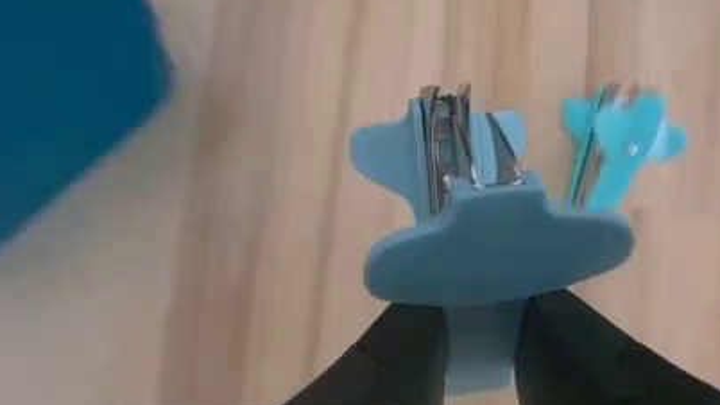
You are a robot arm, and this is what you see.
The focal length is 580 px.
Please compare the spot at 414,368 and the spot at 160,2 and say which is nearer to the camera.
Closer: the spot at 414,368
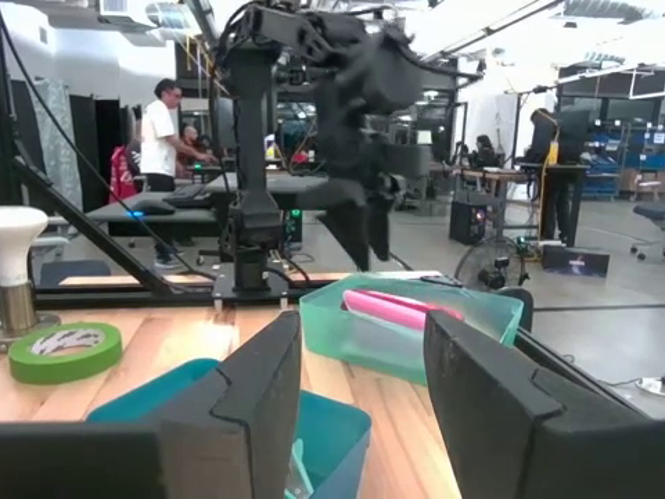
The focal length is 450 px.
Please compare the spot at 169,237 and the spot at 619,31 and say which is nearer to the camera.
Closer: the spot at 169,237
